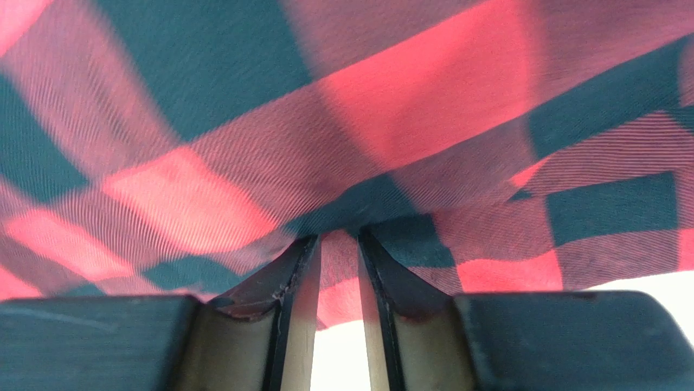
distance from camera to pixel (558, 355) ... 31 millimeters
pixel (325, 293) depth (from camera) ... 163 millimeters
proximity winner pixel (381, 253) vs pixel (238, 301) ... Pixel (238, 301)
true distance pixel (238, 301) to pixel (325, 293) ... 94 millimeters
pixel (372, 231) or pixel (294, 348) farther away ... Pixel (372, 231)
camera-to-pixel (508, 330) distance ... 32 millimeters
